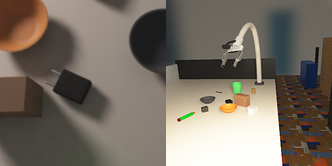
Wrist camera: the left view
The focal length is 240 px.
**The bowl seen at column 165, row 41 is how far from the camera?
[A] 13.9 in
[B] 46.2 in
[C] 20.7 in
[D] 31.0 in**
[A] 13.9 in

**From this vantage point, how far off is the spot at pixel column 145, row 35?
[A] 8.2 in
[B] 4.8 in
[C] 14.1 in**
[C] 14.1 in

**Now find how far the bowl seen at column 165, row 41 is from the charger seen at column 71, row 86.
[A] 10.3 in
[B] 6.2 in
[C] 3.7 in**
[B] 6.2 in

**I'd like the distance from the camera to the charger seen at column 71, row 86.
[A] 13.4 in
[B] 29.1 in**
[A] 13.4 in

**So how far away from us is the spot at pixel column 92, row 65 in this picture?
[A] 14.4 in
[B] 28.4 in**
[A] 14.4 in

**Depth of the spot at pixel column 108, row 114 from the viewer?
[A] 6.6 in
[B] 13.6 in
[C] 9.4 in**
[B] 13.6 in

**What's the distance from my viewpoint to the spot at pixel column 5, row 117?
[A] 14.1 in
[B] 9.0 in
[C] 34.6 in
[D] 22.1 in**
[A] 14.1 in

